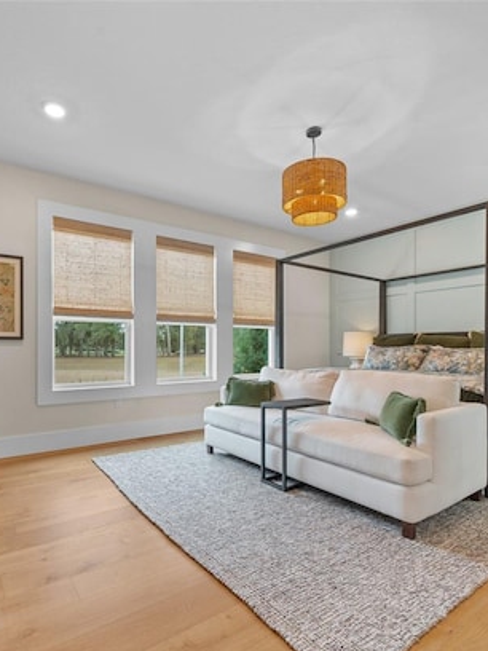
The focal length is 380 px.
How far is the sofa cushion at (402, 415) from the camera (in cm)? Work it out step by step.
Opposite edges: (420, 397), (404, 445)
Real size ≈ 29.4 cm
Size in pixels = √((420 - 404)² + (445 - 397)²) = 51 px
Depth = focal length × real size / size in pixels = 380 × 29.4 / 51 = 219.1 cm
